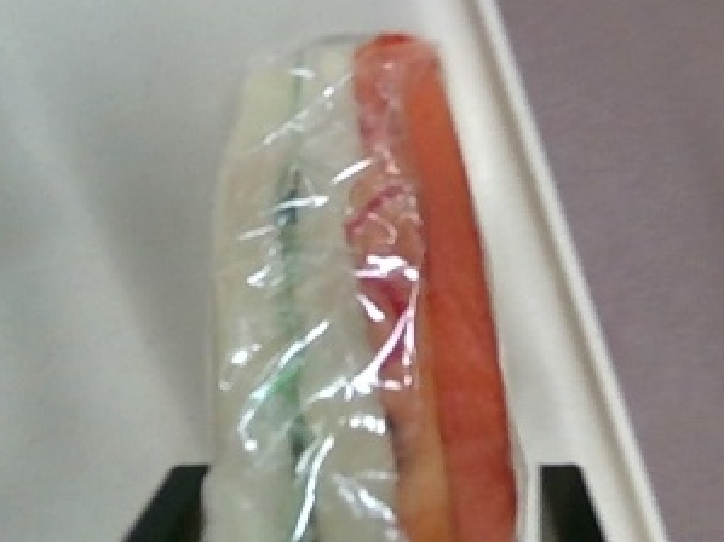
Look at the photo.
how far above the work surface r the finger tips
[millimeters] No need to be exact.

55 mm.

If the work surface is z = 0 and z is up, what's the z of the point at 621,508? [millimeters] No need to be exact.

0 mm.

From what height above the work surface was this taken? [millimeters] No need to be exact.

209 mm.

